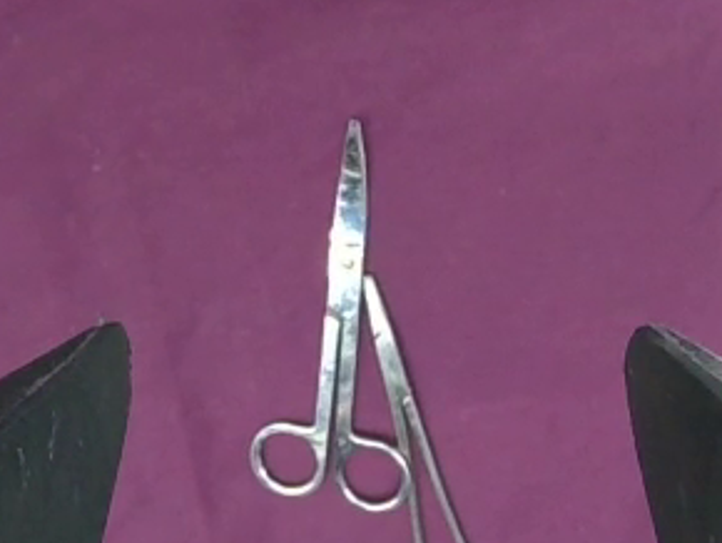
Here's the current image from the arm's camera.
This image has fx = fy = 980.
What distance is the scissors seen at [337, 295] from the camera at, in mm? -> Around 316 millimetres
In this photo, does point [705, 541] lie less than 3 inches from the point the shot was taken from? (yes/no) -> No
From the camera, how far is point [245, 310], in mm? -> Around 323 millimetres
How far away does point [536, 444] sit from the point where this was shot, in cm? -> Around 32.5 centimetres
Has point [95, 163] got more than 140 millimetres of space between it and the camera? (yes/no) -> Yes
